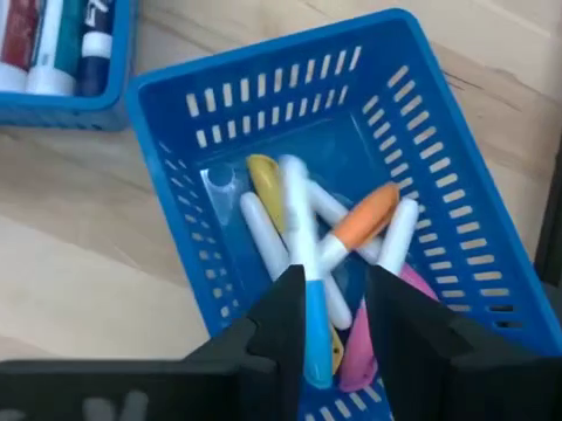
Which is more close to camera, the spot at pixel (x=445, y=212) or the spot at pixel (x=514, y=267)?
the spot at pixel (x=514, y=267)
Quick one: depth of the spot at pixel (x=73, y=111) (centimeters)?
approximately 12.8 centimetres
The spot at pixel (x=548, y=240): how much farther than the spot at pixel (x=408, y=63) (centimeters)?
approximately 4.1 centimetres
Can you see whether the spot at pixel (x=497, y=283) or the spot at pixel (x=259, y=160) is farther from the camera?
the spot at pixel (x=259, y=160)
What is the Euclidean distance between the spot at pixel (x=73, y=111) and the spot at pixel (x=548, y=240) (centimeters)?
approximately 22.6 centimetres
